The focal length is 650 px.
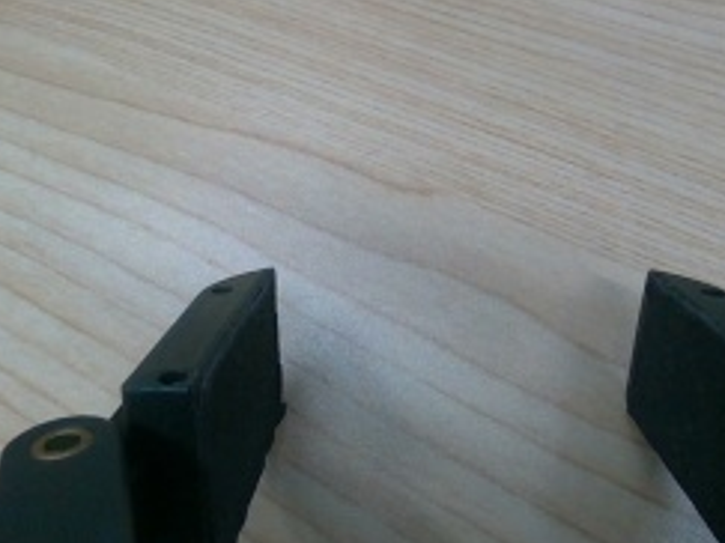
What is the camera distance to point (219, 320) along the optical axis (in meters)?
0.079

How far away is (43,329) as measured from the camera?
121 millimetres

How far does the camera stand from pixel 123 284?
0.125 meters

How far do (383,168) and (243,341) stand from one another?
0.067 m

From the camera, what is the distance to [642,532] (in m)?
0.097

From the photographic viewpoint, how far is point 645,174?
0.131 metres

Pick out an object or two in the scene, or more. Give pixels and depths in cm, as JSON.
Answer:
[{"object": "wooden table", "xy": [434, 114], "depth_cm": 14.3}]

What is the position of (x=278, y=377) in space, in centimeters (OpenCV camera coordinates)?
(-1.4, 1.8, 10.9)

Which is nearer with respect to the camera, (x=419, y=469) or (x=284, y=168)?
(x=419, y=469)

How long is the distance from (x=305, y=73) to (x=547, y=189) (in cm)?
6.2

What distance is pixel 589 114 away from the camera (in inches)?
5.53

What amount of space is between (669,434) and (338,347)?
0.185 ft

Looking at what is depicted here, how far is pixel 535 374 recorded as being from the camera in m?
0.111

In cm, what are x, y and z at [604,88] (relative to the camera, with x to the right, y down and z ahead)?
(5.4, -4.1, 14.4)

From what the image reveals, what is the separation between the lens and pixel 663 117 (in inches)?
5.46

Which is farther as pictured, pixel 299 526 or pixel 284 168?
pixel 284 168

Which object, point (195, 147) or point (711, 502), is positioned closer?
point (711, 502)

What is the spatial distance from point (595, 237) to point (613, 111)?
0.034 meters
